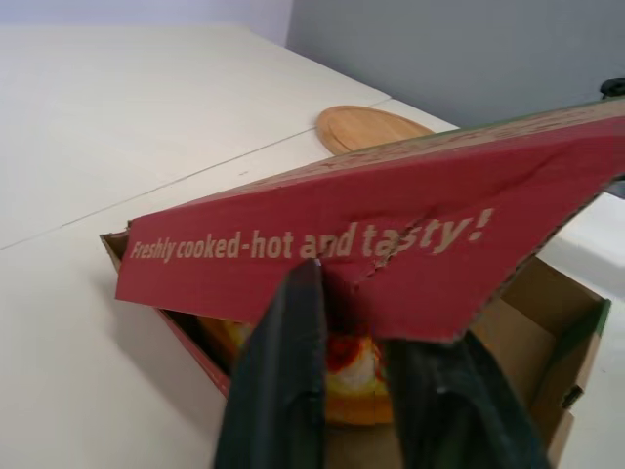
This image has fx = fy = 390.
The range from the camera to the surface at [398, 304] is 69 mm.
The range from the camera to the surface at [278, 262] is 107 mm.
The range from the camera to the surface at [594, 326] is 231 mm.
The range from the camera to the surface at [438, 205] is 74 mm.
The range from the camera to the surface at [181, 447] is 164 mm.
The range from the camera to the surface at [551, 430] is 170 mm.
